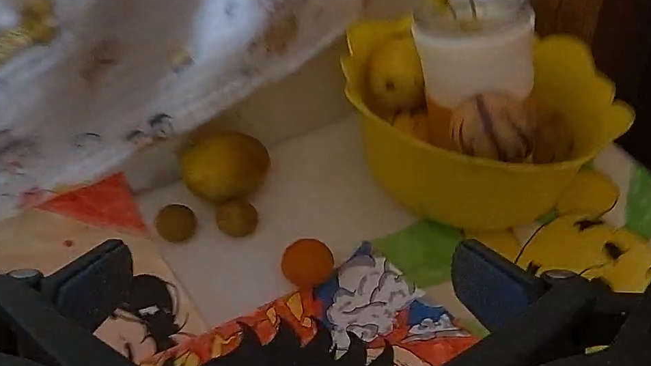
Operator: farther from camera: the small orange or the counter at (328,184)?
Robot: The counter.
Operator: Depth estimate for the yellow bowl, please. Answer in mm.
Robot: 302 mm.
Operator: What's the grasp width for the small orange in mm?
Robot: 34 mm.
